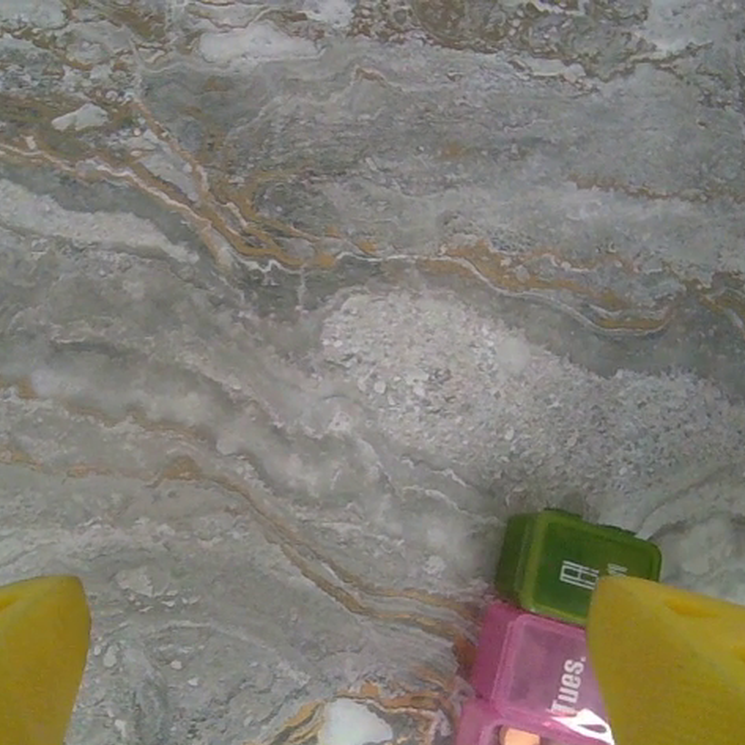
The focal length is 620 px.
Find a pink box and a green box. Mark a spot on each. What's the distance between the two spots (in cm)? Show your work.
Pink box: at (533, 678), depth ≈ 17.0 cm
Green box: at (558, 555), depth ≈ 17.4 cm
Offset in the image plane ≈ 3.4 cm
Depth offset = 17.4 - 17.0 = 0.4 cm
Total distance = √(offset in the image plane² + depth offset²) = √(3.4² + 0.4²) = 3.4 cm
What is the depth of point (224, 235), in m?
0.20
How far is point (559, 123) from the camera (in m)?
0.23
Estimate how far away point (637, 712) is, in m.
0.08
